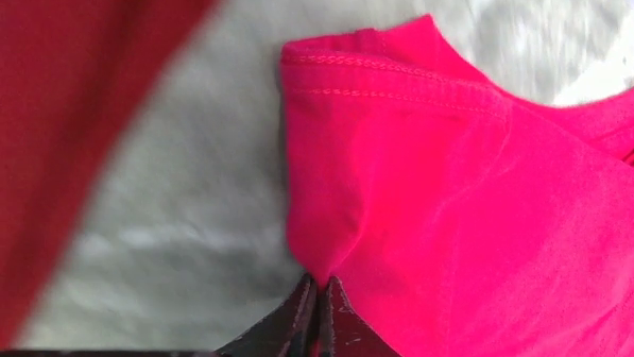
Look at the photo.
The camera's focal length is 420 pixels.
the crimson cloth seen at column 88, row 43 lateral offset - left by 5.1 cm
